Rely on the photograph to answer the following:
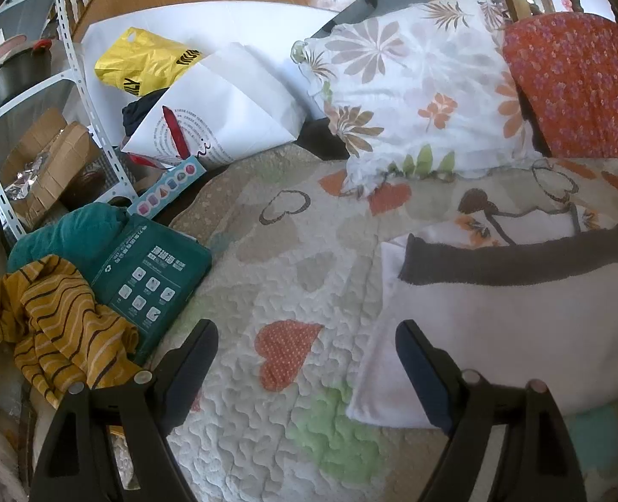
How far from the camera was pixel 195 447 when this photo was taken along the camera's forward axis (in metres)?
0.204

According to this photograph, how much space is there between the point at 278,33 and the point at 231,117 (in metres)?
0.322

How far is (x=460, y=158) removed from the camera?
402 mm

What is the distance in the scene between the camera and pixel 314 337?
0.275 metres

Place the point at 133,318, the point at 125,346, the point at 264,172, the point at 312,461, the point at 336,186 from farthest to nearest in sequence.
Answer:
the point at 264,172
the point at 336,186
the point at 133,318
the point at 125,346
the point at 312,461

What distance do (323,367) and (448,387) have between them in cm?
19.5

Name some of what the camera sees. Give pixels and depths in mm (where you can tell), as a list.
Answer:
- teal package (148, 276): 366 mm
- metal shelf (33, 106)
- white paper bag (225, 110): 537 mm
- yellow striped garment (63, 327)
- quilt (268, 263): 398 mm
- yellow bag (144, 63): 434 mm

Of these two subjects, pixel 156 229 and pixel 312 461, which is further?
pixel 156 229

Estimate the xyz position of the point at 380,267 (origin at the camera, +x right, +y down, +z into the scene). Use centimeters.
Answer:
(9.4, 2.2, 33.6)

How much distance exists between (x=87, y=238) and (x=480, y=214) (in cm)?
69.6

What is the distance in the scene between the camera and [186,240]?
420 millimetres

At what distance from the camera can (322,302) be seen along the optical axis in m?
0.315

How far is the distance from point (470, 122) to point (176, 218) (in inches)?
23.50

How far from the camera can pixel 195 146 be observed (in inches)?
21.66

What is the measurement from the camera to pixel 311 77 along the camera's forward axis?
1.701 ft

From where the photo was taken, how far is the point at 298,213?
1.581 ft

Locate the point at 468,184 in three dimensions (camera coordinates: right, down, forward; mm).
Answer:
(283, -118, 394)

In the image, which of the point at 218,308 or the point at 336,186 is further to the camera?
the point at 336,186
